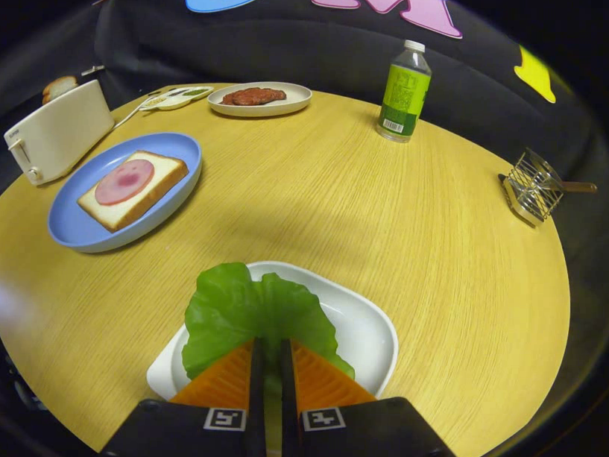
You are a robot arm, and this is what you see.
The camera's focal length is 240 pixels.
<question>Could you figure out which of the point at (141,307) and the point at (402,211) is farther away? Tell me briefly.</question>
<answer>The point at (402,211) is deeper.</answer>
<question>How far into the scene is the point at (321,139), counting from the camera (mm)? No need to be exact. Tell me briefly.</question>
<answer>That's 345 millimetres.</answer>
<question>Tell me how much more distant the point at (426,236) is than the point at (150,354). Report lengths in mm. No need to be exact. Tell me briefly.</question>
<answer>About 93 millimetres.</answer>
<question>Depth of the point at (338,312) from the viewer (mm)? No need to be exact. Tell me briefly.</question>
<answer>169 millimetres, roughly.</answer>
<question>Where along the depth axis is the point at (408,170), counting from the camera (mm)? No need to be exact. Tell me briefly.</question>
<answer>Around 307 millimetres.</answer>
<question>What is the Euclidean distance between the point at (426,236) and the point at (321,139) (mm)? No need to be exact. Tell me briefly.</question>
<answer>Around 221 millimetres, point to point.</answer>
